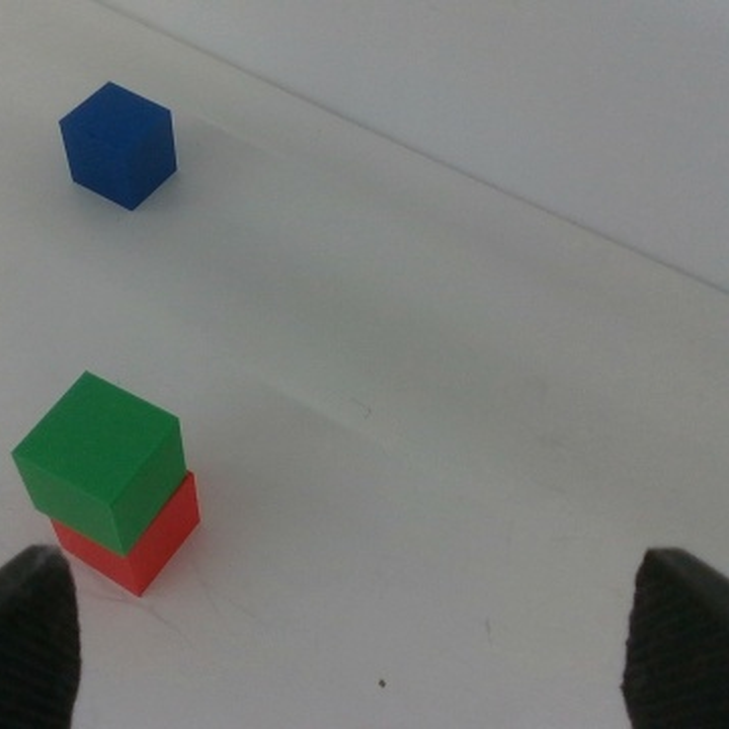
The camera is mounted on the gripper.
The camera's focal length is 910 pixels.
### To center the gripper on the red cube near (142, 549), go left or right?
Left.

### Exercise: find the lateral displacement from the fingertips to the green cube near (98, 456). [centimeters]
Left by 9.5 cm.

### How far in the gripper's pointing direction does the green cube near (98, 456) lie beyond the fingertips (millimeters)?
248 mm.

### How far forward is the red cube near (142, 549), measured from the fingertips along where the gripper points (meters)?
0.270 m.

